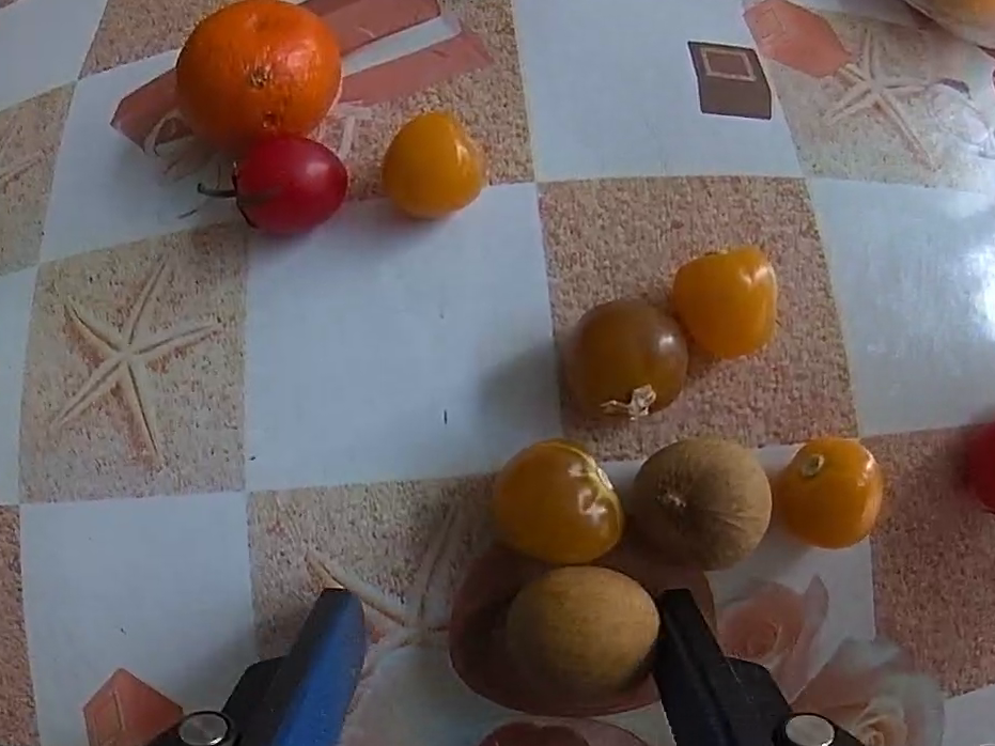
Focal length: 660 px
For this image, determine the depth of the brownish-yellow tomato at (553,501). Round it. Looks like 11 centimetres.
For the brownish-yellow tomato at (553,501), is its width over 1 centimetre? yes
